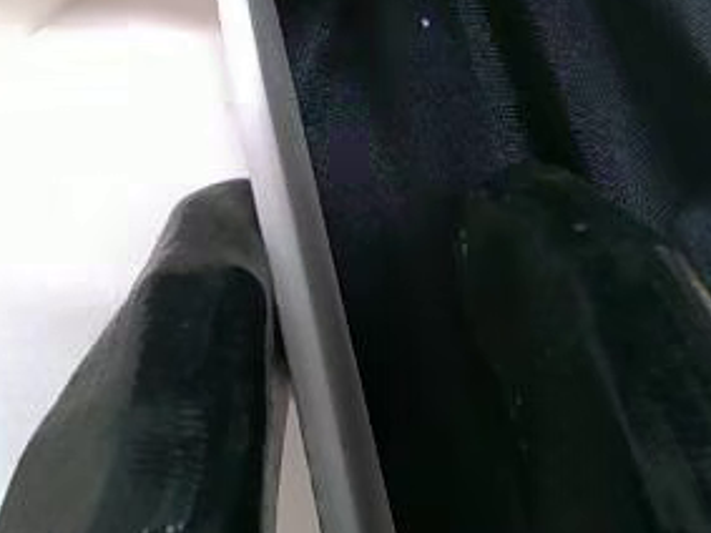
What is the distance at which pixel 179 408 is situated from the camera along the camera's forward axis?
66mm

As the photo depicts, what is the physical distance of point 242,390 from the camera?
7.0 centimetres

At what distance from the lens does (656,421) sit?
0.212ft

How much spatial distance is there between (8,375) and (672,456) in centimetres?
10.7

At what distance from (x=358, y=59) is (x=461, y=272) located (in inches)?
1.37

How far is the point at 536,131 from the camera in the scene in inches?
4.65

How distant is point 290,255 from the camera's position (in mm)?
83

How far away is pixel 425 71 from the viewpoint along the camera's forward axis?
0.12m

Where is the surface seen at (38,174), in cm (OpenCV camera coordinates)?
(-4.7, -1.4, 15.1)

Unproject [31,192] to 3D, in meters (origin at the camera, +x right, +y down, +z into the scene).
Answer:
(-0.048, -0.011, 0.151)

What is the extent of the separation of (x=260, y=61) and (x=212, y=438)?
1.50 inches

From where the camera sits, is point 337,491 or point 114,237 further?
point 114,237

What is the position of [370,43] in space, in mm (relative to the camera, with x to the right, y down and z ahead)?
(2, -27, 122)

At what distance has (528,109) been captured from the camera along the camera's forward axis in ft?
0.39

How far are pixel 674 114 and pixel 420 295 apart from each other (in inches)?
1.44

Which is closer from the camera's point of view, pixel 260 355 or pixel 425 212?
pixel 260 355

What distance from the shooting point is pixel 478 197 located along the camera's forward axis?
0.10m

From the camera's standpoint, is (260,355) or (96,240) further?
(96,240)

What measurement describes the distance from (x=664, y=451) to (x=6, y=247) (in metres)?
0.11

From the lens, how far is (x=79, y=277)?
14.7 cm
